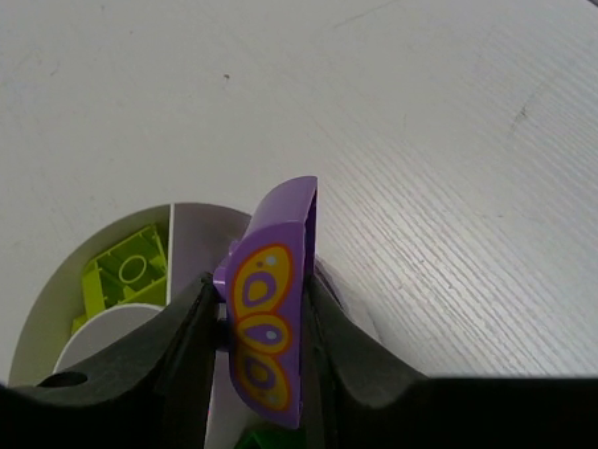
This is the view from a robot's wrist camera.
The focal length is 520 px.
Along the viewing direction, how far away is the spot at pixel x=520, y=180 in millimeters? From the lens, the spot at pixel x=520, y=180 is about 262 millimeters away.
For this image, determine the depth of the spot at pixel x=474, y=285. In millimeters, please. The range from the camera to the spot at pixel x=474, y=285 is 256 millimeters.
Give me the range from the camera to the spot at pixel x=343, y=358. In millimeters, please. The camera is separated from the spot at pixel x=343, y=358 by 86 millimeters.
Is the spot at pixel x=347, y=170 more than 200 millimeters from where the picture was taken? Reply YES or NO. YES
